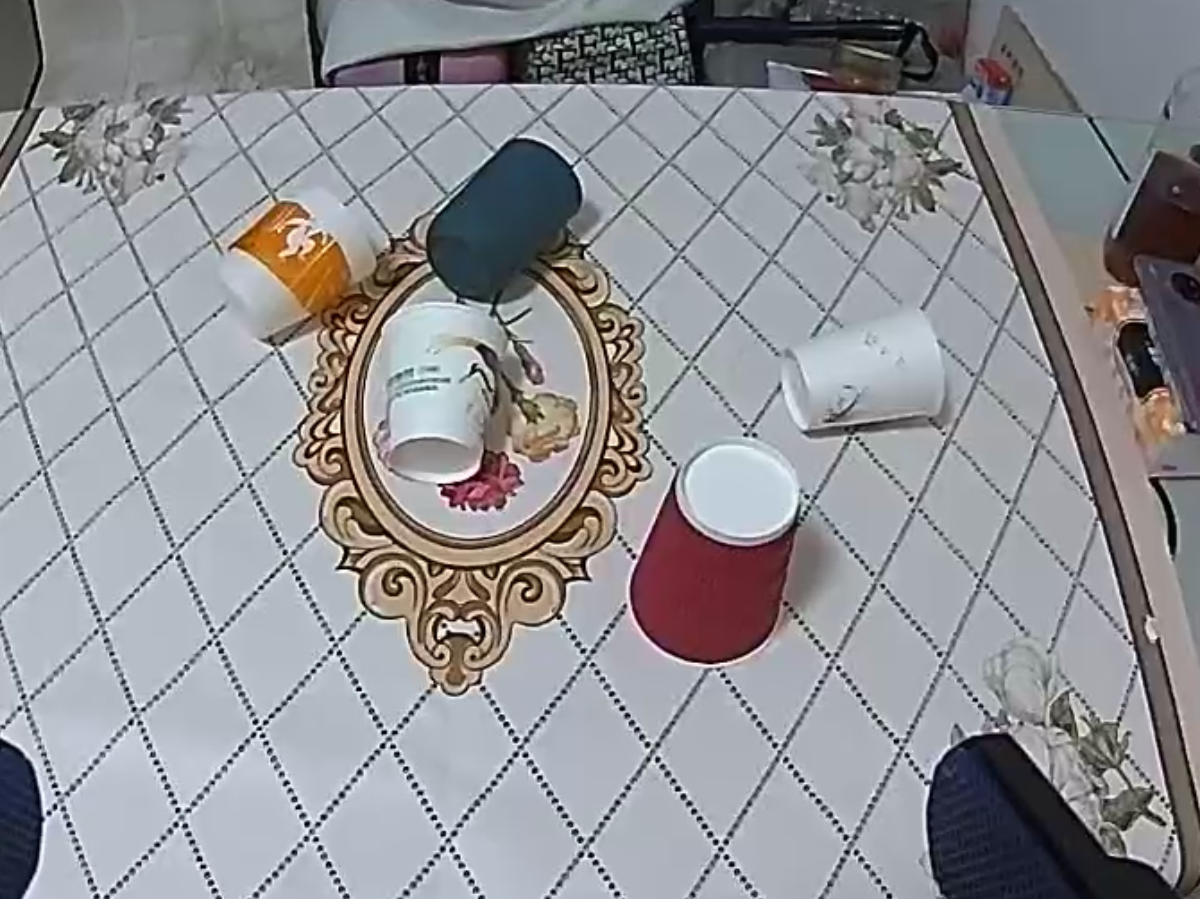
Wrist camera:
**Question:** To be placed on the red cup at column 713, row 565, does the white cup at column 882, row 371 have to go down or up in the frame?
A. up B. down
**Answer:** B.

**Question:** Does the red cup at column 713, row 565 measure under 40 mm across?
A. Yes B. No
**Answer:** B.

